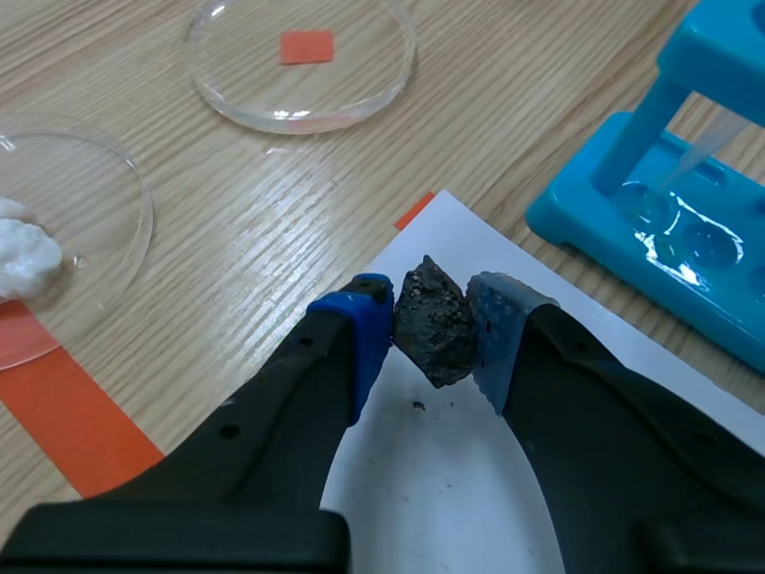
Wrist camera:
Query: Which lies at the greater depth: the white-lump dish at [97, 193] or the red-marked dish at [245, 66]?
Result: The red-marked dish.
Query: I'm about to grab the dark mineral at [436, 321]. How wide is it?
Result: It measures about 0.029 m.
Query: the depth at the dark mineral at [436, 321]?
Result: Depth: 0.127 m.
